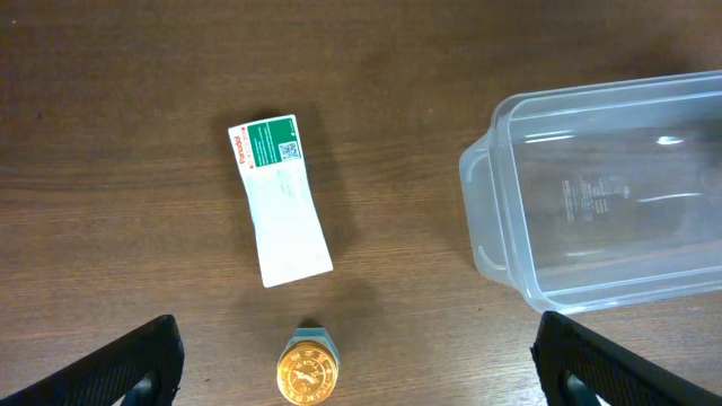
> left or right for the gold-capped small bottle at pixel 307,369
left
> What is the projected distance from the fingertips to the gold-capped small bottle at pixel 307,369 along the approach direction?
9.2 centimeters
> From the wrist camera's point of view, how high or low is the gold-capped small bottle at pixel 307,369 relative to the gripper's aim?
down 12.5 centimeters
